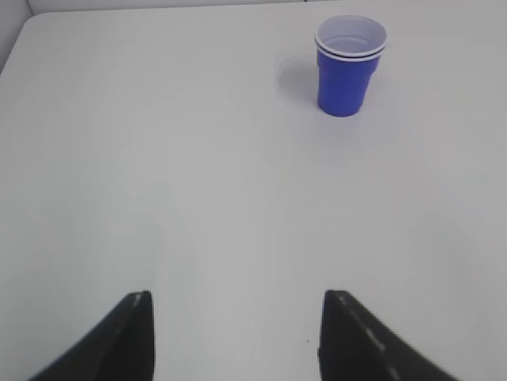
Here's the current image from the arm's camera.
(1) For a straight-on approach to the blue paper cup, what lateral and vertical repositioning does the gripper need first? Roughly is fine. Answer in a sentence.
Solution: For a straight-on approach to the blue paper cup, shift the end effector 13cm to the right and 5cm up.
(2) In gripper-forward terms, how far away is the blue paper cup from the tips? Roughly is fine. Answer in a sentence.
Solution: The blue paper cup lies ahead of the gripper tips, along the gripper axis, by 43cm.
